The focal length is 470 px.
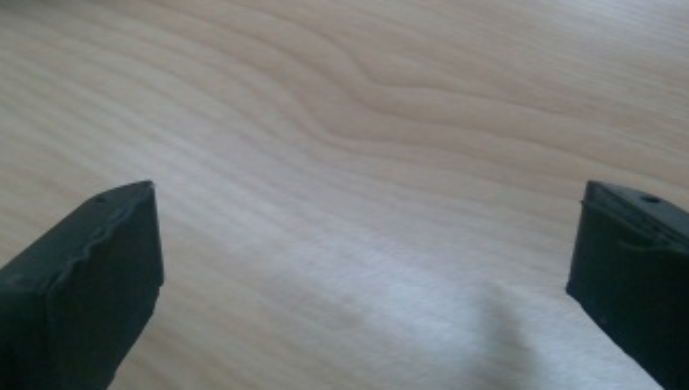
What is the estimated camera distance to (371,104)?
0.504ft

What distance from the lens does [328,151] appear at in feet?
0.477

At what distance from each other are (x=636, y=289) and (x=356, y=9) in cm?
13.5

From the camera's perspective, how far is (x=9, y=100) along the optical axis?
15.7 cm

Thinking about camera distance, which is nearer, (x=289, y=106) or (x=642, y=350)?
(x=642, y=350)

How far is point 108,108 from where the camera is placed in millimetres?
154

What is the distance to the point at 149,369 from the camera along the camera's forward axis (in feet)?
0.383

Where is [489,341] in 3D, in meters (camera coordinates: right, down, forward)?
(0.036, 0.036, 0.119)

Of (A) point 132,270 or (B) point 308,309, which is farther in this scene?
(B) point 308,309

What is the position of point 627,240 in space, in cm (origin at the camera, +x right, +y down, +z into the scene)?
(4.6, 0.7, 7.8)

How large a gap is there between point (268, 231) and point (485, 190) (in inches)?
2.53

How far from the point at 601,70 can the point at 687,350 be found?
0.378 feet

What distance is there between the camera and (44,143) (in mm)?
148

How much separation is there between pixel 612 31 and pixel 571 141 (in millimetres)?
53

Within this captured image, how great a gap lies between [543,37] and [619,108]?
3.6 cm

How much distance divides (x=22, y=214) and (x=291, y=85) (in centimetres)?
9.3

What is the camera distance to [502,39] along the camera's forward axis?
0.543 feet

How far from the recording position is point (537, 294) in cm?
12.5

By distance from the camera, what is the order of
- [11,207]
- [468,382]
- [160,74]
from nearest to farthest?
1. [468,382]
2. [11,207]
3. [160,74]

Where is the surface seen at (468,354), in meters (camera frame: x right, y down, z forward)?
(0.030, 0.039, 0.118)

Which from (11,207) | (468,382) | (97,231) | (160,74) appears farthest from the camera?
(160,74)

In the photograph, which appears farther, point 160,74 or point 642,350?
point 160,74

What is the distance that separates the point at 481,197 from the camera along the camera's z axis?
0.451 ft
